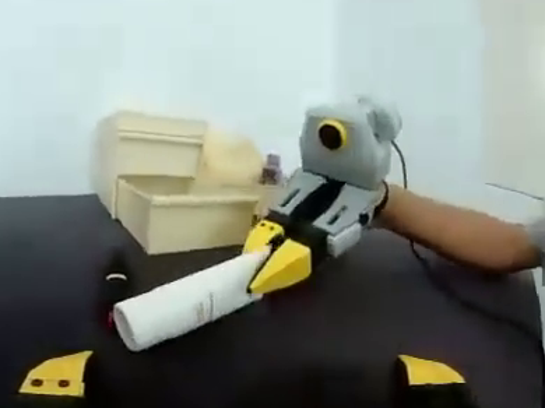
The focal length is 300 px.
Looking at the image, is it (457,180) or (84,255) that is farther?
(457,180)

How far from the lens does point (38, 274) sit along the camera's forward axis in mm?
172

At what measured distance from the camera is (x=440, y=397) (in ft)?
0.230

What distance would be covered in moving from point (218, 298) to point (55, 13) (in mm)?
600

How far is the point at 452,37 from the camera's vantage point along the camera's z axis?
0.626 m

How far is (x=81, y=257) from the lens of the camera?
221mm

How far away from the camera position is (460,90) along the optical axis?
0.640 m

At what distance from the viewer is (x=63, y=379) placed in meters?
0.070

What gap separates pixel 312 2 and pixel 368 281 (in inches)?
35.19

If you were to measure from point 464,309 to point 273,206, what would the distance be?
215 mm

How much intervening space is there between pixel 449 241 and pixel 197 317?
11.23 inches

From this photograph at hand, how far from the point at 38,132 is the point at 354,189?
1.755ft

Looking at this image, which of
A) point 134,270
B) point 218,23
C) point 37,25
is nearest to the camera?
point 134,270

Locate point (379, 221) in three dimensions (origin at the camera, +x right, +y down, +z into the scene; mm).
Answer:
(117, 17, 309)

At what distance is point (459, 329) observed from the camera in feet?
0.632

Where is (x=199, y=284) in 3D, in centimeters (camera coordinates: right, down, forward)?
(-4.1, 4.6, 16.1)

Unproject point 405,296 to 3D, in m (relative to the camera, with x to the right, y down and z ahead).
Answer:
(0.129, 0.085, 0.252)

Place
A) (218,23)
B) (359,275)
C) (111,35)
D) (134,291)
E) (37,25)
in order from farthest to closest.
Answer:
(218,23) → (111,35) → (37,25) → (359,275) → (134,291)

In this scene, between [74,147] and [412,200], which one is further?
[74,147]

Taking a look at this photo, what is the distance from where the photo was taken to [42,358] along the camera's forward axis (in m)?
0.096

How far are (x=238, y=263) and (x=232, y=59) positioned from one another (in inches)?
24.34

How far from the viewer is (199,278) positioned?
0.540ft
